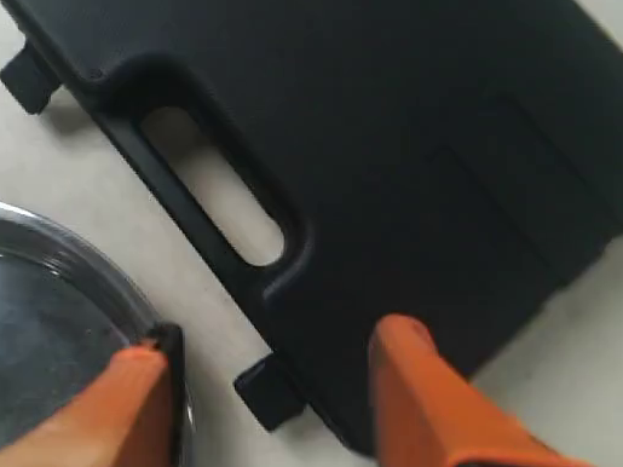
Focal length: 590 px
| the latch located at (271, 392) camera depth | 26.4 cm |
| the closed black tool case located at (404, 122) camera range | 25.9 cm |
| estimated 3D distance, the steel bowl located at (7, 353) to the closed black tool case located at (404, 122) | 21.2 cm |
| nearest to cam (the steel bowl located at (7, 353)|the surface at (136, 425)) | the surface at (136, 425) |
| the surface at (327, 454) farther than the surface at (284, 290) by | 5.2 cm |
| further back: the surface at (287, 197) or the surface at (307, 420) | the surface at (307, 420) |
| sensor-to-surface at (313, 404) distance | 25.4 cm |
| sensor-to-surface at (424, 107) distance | 26.1 cm |
